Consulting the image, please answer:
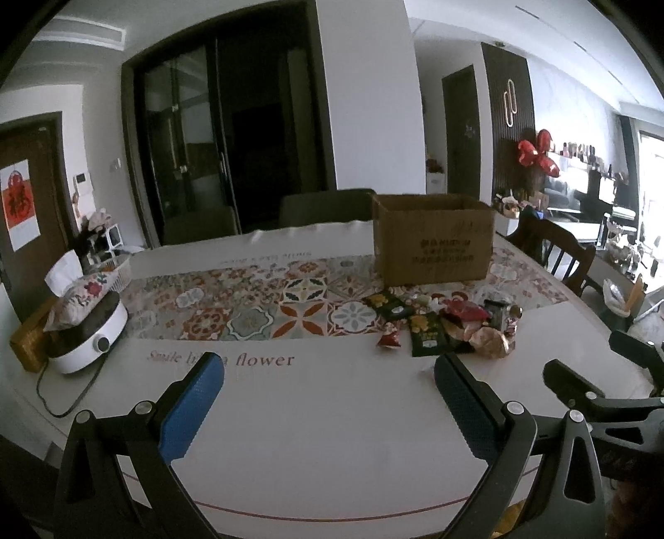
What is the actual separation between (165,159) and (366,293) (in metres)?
1.93

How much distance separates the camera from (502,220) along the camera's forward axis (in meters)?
2.09

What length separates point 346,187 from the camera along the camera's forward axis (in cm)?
155.3

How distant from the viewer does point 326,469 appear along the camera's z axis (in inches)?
8.04

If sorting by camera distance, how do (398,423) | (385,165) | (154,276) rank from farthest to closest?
(385,165)
(154,276)
(398,423)

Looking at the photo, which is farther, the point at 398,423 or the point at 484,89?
the point at 484,89

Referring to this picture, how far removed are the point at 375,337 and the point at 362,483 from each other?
21.9 centimetres

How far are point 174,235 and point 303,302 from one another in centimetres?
80.9

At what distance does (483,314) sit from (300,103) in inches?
66.42

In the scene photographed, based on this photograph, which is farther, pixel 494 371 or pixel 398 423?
pixel 494 371

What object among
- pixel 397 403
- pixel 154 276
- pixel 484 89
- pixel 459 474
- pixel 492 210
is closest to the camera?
pixel 459 474

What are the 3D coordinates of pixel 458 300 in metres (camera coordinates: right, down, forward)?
(0.220, 0.032, 0.392)

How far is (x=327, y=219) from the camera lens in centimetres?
91.3

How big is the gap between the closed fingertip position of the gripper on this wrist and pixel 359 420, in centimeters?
17.6

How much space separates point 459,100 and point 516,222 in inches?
71.99

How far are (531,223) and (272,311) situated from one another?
0.89 meters

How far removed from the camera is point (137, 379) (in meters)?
0.31

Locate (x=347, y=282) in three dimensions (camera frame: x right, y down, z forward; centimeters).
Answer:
(3.9, 0.1, 52.3)

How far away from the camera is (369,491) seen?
17.8 cm

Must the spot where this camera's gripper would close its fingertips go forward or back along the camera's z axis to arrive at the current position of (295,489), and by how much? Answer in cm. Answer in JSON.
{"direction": "forward", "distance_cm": 5.5}

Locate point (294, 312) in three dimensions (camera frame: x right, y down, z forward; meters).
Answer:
(-0.061, 0.055, 0.449)

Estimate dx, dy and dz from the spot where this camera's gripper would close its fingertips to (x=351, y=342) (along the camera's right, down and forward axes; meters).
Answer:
(0.034, 0.055, 0.237)

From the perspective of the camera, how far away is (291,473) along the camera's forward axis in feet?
0.66

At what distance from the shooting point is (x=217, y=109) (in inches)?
52.87

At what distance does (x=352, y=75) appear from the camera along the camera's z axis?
1.18m

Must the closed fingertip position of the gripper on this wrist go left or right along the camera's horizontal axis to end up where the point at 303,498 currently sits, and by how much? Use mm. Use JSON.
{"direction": "left", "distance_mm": 24}

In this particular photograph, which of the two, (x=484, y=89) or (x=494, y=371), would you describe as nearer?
(x=494, y=371)
